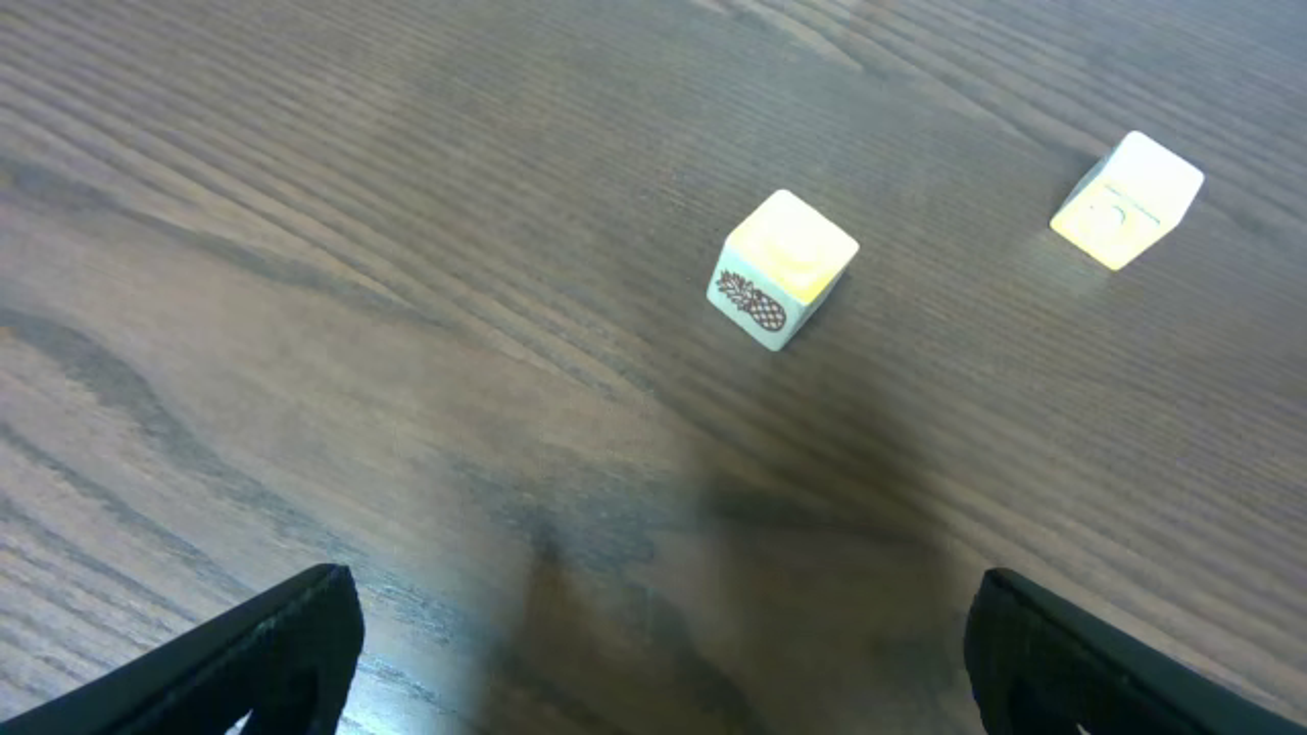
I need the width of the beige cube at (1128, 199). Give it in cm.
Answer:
3.2
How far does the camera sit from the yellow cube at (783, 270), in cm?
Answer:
18.2
